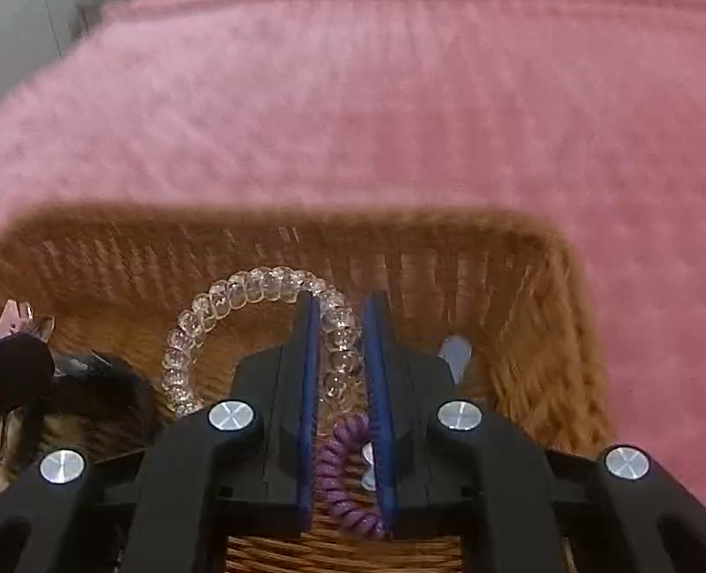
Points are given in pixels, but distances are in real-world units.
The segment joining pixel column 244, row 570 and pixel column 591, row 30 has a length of 26.5 inches.
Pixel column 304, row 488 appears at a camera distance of 3.0 inches.
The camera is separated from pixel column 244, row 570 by 7.1 inches.
